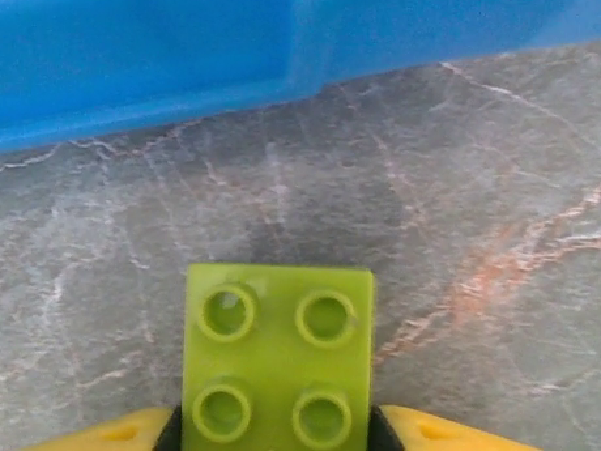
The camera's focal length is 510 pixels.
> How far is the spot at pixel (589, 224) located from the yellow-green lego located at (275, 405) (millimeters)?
approx. 64 millimeters
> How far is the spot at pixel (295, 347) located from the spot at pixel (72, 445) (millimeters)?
approx. 36 millimeters
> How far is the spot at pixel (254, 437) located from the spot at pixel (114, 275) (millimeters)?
approx. 40 millimeters
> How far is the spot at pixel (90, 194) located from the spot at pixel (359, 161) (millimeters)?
approx. 52 millimeters
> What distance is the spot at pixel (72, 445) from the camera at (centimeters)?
approx. 7.2 centimeters
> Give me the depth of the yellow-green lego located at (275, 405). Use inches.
approx. 3.3 inches
